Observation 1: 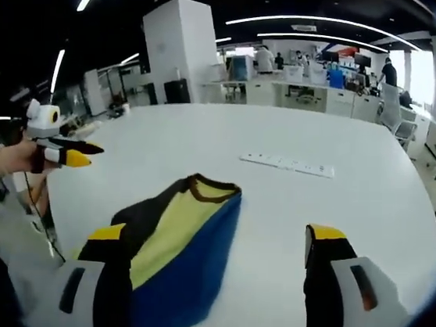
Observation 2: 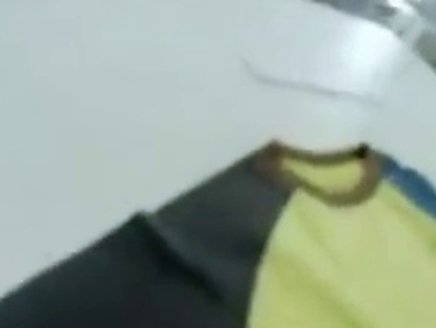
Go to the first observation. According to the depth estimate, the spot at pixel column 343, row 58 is 134.2 inches from the camera.
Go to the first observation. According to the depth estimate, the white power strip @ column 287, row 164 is 18.2 inches from the camera.
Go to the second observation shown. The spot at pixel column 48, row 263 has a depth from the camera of 7.5 inches.
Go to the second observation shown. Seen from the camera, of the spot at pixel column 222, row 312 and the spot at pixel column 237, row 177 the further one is the spot at pixel column 237, row 177.
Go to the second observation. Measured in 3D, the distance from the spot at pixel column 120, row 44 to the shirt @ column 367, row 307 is 15.8 inches.
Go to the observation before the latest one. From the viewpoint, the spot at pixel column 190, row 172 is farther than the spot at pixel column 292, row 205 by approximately 6.2 inches.
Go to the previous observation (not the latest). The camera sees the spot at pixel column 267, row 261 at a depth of 9.6 inches.
